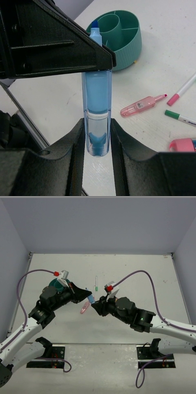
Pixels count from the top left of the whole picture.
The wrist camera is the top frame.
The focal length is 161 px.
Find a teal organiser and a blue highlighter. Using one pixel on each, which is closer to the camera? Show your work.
Teal organiser: at (131, 38), depth ≈ 40.9 cm
Blue highlighter: at (96, 94), depth ≈ 12.8 cm
Comparison: 12.8 < 40.9
Closer to the camera: blue highlighter
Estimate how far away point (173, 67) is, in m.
0.41
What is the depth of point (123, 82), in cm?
44.1
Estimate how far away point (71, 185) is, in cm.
6.8
